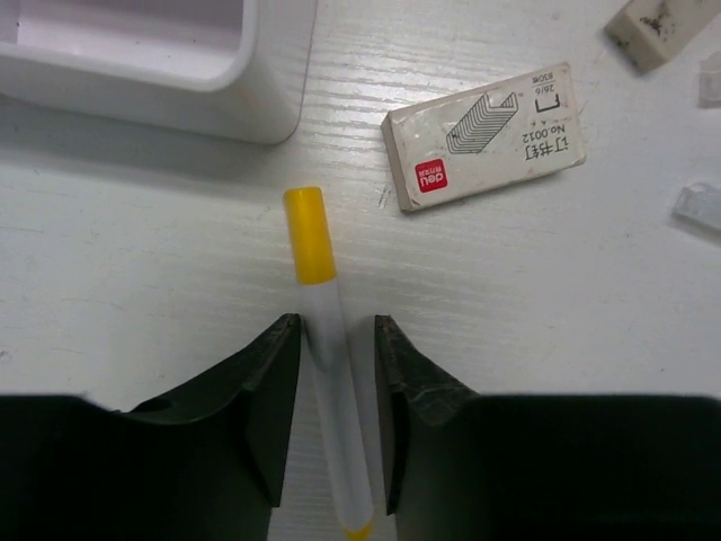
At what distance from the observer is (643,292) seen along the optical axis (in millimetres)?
151

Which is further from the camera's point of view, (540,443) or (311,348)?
(311,348)

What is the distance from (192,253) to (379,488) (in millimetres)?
107

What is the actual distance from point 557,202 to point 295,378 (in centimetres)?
10.2

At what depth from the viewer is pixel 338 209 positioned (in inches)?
5.75

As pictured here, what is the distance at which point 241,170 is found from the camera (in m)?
0.14

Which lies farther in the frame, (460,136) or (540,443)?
(460,136)

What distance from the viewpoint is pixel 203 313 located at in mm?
151

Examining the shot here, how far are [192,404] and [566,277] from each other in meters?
0.13

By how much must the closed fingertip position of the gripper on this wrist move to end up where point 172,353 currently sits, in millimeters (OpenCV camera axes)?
(-57, 10, 3)

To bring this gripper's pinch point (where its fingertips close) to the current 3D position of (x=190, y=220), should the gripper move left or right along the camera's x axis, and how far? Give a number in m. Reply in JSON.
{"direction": "left", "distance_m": 0.048}

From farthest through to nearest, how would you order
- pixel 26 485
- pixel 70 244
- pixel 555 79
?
pixel 70 244 > pixel 555 79 > pixel 26 485

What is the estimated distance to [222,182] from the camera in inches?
5.69

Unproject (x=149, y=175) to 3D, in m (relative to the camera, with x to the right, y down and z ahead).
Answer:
(-0.066, -0.033, 0.144)

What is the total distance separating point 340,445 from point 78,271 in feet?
0.35

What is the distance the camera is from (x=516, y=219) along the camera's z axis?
147 mm

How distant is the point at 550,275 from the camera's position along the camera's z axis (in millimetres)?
149

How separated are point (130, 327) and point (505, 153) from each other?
0.13 metres

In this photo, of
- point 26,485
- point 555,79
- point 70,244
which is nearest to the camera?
point 26,485

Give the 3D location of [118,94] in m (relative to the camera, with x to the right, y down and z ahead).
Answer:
(-0.049, -0.038, 0.092)

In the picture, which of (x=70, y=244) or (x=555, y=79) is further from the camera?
(x=70, y=244)

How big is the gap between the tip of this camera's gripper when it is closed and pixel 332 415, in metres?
0.03

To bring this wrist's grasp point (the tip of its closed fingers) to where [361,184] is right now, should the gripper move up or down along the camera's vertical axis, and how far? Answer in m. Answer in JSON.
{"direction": "up", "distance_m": 0.046}

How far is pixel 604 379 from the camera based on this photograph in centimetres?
15.5

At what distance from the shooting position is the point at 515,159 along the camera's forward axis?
129 millimetres

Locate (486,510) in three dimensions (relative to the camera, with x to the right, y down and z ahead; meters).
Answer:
(0.009, 0.016, 0.031)

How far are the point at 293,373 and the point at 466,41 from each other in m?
0.12
